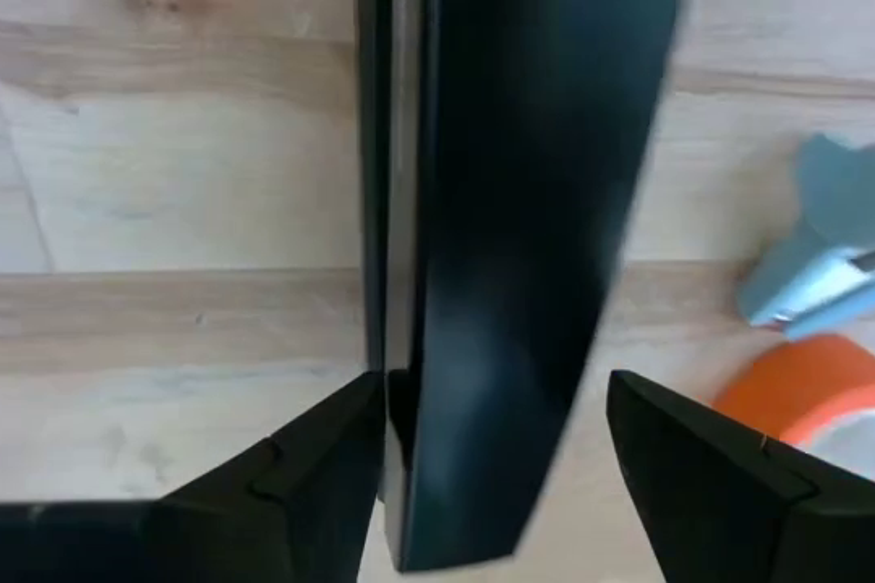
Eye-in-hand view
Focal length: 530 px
### Say the orange tape near column 823, row 404 is blown rightward. Does it drift toward the edge or the middle of the image?
the edge

### Which way should the blue-grey stapler remover near column 862, row 227 be pushed to move it toward the middle of the photo, left or right?
left

### Is the orange tape near column 823, row 404 closest to the left or right edge of the photo?
right

